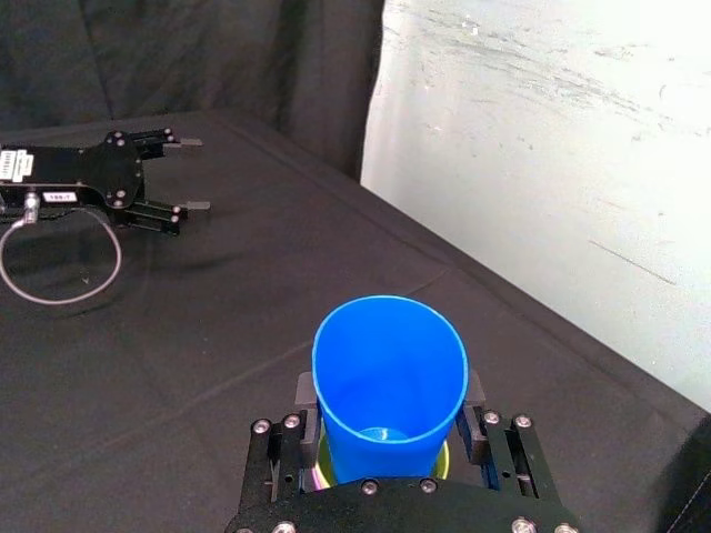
**Question:** Estimate the distance between the camera and the table at column 198, row 173. In cm, please.
**Answer:** 60.0 cm

**Question:** Between the table at column 198, row 173 and pixel column 133, row 453, what's the distance (cm)?
**Answer:** 41.5 cm

**Question:** Which object, pixel column 672, row 428 or pixel column 133, row 453, has more distance to the camera?
**Answer:** pixel column 672, row 428

**Question:** Camera-to-pixel column 589, row 27 range (cm)?
**Answer:** 56.3 cm

**Question:** Judging by depth only, is pixel column 550, row 20 nearer to the viewer than pixel column 278, row 444? Return a boolean.
**Answer:** false

**Question:** Which is closer to the camera if you compare pixel column 647, row 225 and pixel column 167, row 288?
**Answer:** pixel column 167, row 288

